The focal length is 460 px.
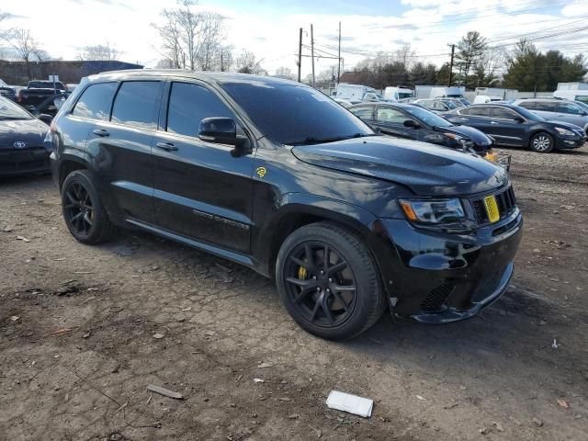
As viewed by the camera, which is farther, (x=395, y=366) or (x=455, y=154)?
(x=455, y=154)

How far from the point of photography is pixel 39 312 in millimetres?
3553

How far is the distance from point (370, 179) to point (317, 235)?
508mm

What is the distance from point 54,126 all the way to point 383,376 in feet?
14.7

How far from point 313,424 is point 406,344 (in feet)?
3.54

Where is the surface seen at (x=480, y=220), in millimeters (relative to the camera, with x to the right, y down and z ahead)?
(1185, 3, 2945)

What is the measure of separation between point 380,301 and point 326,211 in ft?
2.21

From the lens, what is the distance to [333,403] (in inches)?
103

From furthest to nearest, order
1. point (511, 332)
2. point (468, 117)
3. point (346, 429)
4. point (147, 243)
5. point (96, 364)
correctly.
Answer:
point (468, 117) > point (147, 243) > point (511, 332) > point (96, 364) > point (346, 429)

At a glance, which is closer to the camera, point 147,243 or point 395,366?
point 395,366

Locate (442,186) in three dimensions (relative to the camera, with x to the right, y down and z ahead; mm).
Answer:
(919, -208, 2863)

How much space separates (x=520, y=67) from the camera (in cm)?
6800

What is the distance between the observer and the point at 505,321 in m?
3.59

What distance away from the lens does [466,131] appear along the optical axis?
31.5 ft

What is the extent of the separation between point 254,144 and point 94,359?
1831 millimetres

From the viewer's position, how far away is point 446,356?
123 inches

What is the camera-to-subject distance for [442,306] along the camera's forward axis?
9.63 ft

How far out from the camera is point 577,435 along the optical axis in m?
2.40

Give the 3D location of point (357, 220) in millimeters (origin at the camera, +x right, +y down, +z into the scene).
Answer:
(399, 3, 2889)

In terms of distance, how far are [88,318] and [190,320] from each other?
0.77 meters

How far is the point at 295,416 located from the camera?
8.21ft

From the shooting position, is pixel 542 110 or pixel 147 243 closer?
pixel 147 243

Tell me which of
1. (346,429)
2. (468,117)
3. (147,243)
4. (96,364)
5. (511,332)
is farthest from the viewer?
(468,117)
